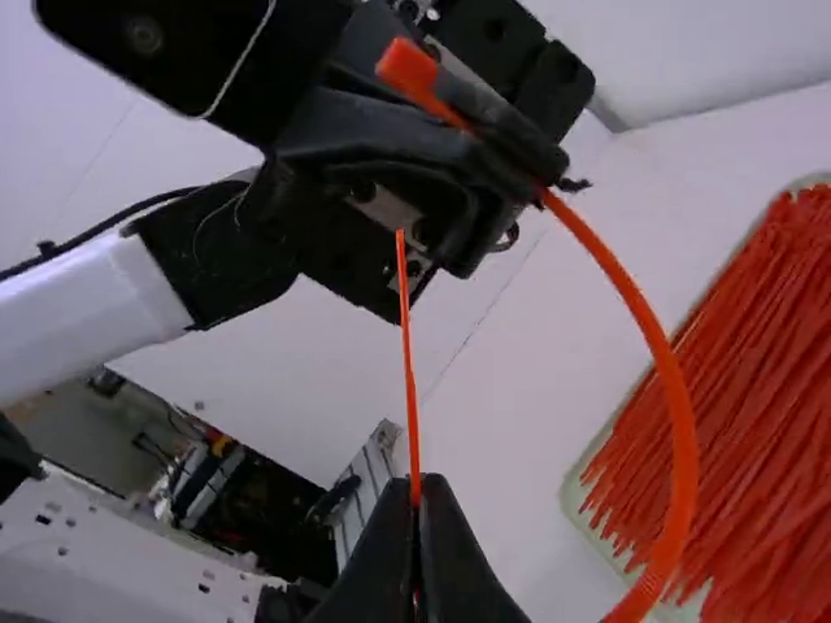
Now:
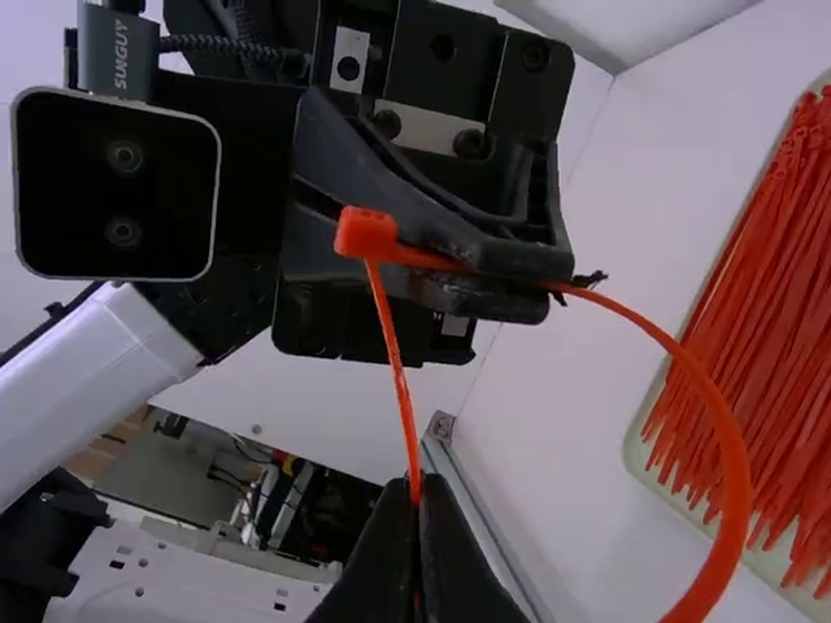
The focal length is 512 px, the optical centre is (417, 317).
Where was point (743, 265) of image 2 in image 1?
[703, 335]
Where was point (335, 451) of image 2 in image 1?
[275, 440]
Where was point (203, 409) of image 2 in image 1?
[152, 375]
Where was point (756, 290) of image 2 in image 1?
[711, 361]
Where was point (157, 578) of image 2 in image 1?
[83, 539]
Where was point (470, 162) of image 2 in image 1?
moved
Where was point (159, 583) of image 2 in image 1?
[84, 545]
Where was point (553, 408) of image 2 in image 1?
[500, 437]
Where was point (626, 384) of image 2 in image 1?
[574, 427]
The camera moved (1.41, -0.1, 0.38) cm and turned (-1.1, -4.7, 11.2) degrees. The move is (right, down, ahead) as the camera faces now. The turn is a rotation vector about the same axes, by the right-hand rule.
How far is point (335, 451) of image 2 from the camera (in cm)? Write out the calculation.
Same point in image 1: (275, 440)
Lens distortion: small
With the camera's turn undone = (275, 440) rotated by (1.1, 4.7, -11.2) degrees = (344, 448)
Disparity in x = 344 - 335 = 9 px, too small to triangulate
Estimated depth ≈ 84.2 cm
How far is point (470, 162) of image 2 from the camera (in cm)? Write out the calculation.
Same point in image 1: it moved, so can't triangulate
Estimated depth ≈ 12.1 cm
